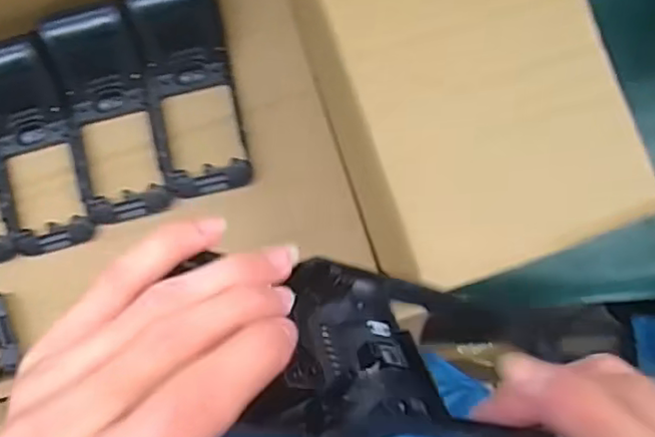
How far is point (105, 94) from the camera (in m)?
0.511
